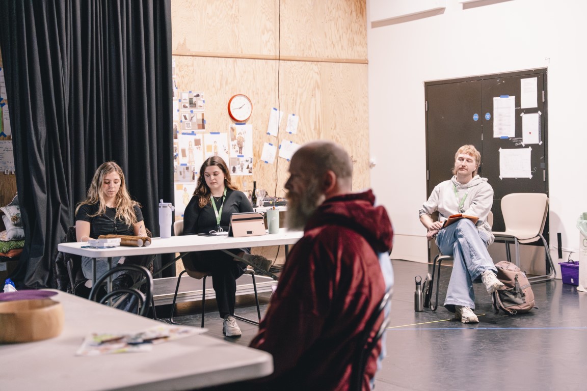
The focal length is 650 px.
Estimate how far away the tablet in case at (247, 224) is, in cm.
422.7
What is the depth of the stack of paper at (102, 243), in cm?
369.7
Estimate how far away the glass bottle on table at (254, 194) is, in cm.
675.0
